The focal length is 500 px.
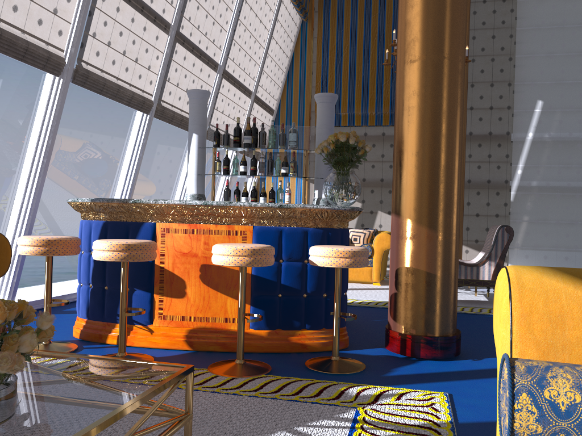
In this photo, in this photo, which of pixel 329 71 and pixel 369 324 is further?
pixel 329 71

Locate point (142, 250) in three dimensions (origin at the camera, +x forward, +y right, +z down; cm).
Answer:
(310, -98, 17)

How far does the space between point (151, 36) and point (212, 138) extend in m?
1.61

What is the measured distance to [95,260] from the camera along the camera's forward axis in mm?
3739

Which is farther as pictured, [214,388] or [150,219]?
[150,219]

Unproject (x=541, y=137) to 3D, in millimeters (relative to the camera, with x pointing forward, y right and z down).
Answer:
(9094, 4320, -1558)

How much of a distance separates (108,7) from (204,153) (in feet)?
5.41

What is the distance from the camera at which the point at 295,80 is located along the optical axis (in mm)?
10235

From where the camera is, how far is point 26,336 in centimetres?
144

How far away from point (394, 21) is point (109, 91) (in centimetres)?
642

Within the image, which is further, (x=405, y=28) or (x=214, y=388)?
(x=405, y=28)

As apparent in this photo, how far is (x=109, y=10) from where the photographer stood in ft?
15.9

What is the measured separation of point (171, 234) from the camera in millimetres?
3609

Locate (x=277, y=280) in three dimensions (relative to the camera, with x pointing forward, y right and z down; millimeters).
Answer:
(3592, -172, 409)

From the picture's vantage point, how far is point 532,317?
125cm

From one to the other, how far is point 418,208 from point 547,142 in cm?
673

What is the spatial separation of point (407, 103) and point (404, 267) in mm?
1175

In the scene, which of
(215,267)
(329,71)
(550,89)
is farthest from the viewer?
(329,71)

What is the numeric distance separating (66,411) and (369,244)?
18.9 feet

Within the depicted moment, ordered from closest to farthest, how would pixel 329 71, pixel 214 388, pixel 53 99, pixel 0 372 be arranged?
1. pixel 0 372
2. pixel 214 388
3. pixel 53 99
4. pixel 329 71

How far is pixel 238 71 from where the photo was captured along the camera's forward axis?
8.07m

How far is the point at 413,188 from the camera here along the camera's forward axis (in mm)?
3564

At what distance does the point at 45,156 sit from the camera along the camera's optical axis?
456 cm
